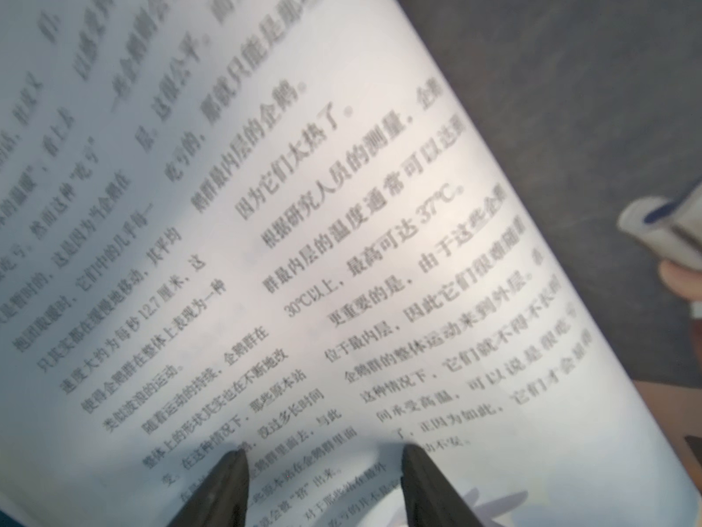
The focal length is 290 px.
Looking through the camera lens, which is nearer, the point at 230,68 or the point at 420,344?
the point at 230,68

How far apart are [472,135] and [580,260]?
0.05m

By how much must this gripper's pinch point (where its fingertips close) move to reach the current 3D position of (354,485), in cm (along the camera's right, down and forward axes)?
(0.9, 1.4, 0.1)

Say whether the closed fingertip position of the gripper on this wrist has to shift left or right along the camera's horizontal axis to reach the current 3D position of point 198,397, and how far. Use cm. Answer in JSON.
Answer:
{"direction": "left", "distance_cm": 3.8}

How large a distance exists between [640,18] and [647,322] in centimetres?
7.7

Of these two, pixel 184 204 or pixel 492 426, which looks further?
pixel 492 426

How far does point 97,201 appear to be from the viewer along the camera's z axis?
7.0 cm

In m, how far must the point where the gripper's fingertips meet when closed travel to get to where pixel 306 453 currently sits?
0.008

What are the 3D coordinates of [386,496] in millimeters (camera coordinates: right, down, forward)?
(11, 71, 95)

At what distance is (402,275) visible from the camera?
7.2 centimetres

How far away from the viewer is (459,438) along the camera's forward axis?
0.09 m

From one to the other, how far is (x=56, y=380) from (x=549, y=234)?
0.15 meters

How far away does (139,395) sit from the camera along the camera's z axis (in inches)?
3.27

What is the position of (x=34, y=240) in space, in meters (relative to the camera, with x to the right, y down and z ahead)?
(-0.084, -0.006, 0.072)

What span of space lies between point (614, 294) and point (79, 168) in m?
0.15

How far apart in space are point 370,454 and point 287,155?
0.09 metres

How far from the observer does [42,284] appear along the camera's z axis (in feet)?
0.24

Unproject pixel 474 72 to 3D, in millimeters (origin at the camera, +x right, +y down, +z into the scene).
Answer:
(30, -44, 76)

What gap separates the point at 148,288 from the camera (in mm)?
75

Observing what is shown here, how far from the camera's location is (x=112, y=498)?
0.09 meters

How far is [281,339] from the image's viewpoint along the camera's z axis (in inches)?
3.18

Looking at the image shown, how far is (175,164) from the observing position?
0.07 m

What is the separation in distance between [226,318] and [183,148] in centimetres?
4.1

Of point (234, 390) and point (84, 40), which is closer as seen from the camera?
point (84, 40)
